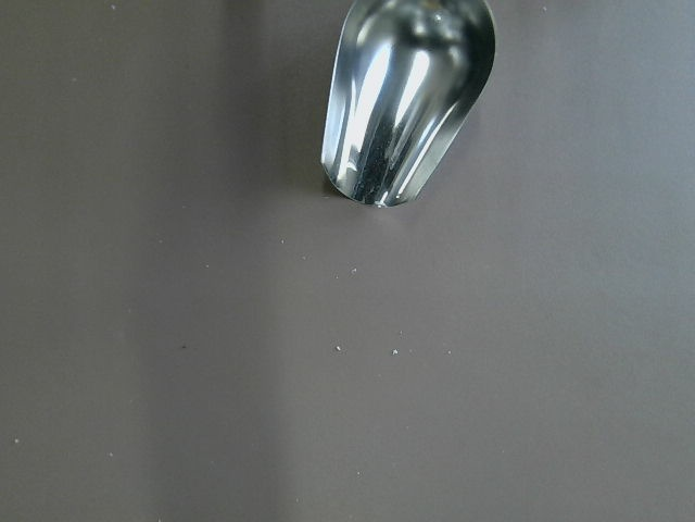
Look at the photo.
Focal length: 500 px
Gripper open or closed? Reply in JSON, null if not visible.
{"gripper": null}
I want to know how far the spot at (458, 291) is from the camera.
Roughly 35.2 centimeters.
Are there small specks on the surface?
Yes, a few small specks.
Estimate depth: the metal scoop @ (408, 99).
Depth: 32.8 centimeters.
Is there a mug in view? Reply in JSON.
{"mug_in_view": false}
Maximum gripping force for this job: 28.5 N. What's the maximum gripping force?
28.5 N
